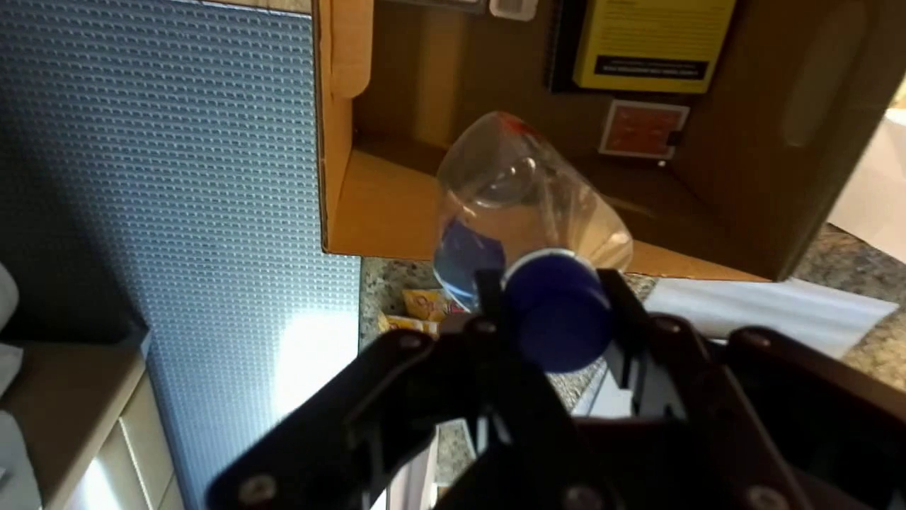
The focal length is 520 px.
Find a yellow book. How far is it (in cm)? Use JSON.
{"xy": [655, 42], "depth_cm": 52.9}
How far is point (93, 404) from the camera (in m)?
1.56
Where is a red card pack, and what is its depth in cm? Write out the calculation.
Position in the image: (643, 129)
Edge pixels: (604, 126), (673, 133)
Apparent size = sqrt((673 - 604)^2 + (133 - 126)^2) = 69 px
True size: about 8.4 cm
Depth = focal length * true size / apparent size = 520 * 8.4 / 69 = 63.3 cm
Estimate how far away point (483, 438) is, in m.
0.11
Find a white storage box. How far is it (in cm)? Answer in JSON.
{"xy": [878, 194], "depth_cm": 60.9}
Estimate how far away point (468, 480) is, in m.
0.08
